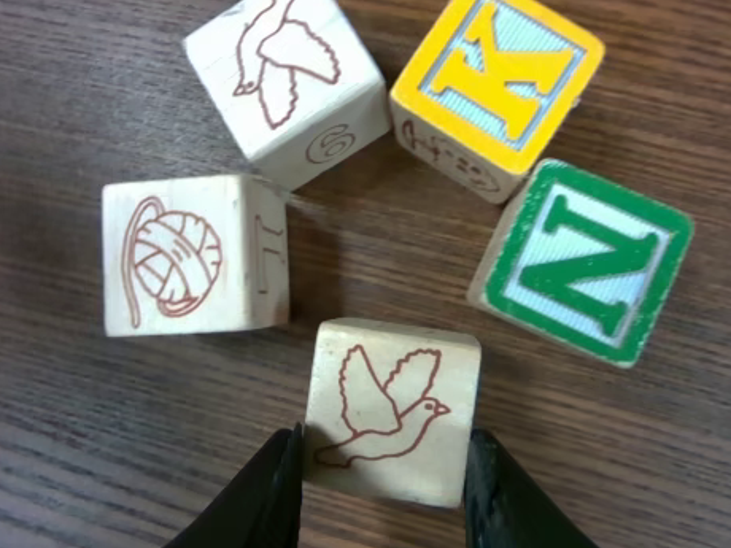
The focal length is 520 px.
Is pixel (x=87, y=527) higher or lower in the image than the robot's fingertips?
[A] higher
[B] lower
[B] lower
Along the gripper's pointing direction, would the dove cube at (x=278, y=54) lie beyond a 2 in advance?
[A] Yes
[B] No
[B] No
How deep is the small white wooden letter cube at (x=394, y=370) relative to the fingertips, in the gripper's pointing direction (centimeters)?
0.5 cm
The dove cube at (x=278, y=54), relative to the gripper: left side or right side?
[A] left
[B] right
[A] left
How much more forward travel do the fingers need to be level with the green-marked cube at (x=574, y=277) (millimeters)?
10 mm
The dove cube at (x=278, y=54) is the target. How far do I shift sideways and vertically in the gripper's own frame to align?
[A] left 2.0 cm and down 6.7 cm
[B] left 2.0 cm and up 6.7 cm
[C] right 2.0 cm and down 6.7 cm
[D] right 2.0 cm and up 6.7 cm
[B] left 2.0 cm and up 6.7 cm
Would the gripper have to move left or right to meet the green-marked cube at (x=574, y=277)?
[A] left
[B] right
[B] right
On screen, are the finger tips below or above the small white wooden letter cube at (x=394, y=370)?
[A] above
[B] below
[B] below
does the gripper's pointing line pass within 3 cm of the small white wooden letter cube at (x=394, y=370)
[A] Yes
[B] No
[A] Yes
